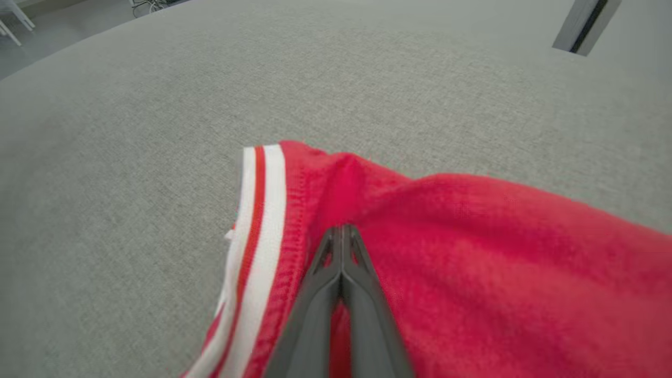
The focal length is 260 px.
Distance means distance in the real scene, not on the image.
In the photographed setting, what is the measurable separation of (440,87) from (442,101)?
1.5 centimetres

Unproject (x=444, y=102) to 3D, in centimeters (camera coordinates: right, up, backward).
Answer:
(6.9, 6.8, -16.3)

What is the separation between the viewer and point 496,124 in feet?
0.50

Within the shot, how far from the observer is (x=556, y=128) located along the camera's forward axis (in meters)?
0.15

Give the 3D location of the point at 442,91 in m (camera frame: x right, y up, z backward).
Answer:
(0.071, 0.078, -0.169)

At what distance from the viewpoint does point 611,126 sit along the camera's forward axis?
0.488 feet

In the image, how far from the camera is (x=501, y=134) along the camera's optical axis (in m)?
0.15

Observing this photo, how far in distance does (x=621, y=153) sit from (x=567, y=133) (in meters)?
0.03

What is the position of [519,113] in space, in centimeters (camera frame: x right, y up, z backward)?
(11.5, 6.0, -15.8)

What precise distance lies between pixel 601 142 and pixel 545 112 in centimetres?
3.5

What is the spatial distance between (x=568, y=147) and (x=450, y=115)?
0.07m

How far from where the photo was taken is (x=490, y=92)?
168mm

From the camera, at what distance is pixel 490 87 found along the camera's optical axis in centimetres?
17.0

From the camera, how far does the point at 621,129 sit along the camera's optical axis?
0.15 m

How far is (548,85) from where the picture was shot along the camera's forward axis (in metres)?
0.17

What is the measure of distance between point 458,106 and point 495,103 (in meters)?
0.03

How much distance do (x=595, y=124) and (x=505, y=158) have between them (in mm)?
71

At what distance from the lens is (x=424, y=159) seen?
139 mm
